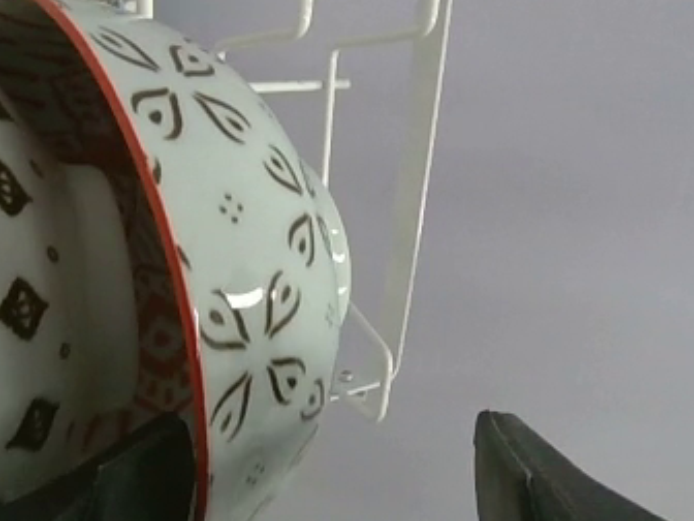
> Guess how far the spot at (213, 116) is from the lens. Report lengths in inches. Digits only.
5.6
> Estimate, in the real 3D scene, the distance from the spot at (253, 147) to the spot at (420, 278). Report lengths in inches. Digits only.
16.0
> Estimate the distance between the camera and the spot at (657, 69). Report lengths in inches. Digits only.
18.0
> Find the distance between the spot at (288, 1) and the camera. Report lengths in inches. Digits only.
20.0
